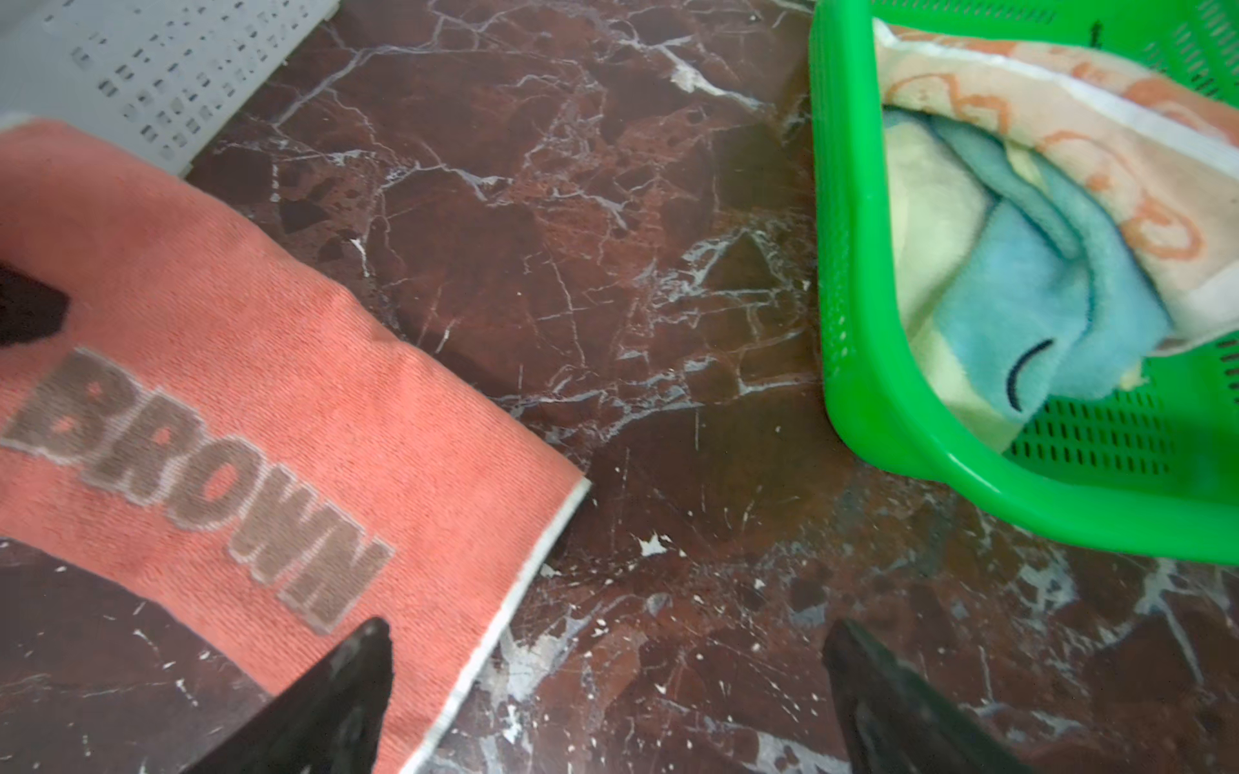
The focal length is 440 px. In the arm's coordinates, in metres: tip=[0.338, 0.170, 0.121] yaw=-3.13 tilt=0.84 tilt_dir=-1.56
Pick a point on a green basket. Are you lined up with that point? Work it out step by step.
Green basket: at (865, 335)
Going straight down, the gripper lands at: (598, 603)
Error right in the image ≈ 0.085 m
Error up in the image ≈ 0.078 m
Image right, in the arm's axes = (cos(yaw), sin(yaw)) = (cos(-3.13), sin(-3.13)) = (-1.000, -0.012)
Image up, in the arm's axes = (-sin(yaw), cos(yaw)) = (0.012, -1.000)
Move = error right × image right + error up × image up = 0.085 × (-1.000, -0.012) + 0.078 × (0.012, -1.000) = (-0.084, -0.079) m
Target = tip + move = (0.338, 0.170) + (-0.084, -0.079) = (0.254, 0.091) m
Length of the move = √((-0.084)² + (-0.079)²) = 0.115 m
Lined up (within 0.02 m)? 0.115 ≥ 0.02, so no
